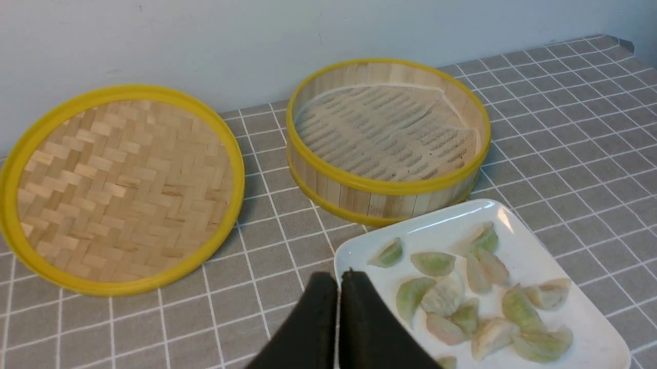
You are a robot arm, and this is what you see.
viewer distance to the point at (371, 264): 504 millimetres.
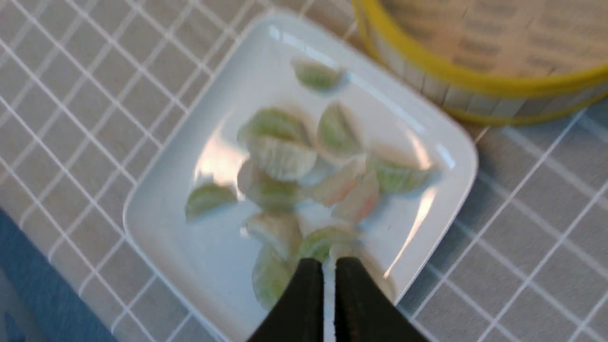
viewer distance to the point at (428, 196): 339 millimetres.
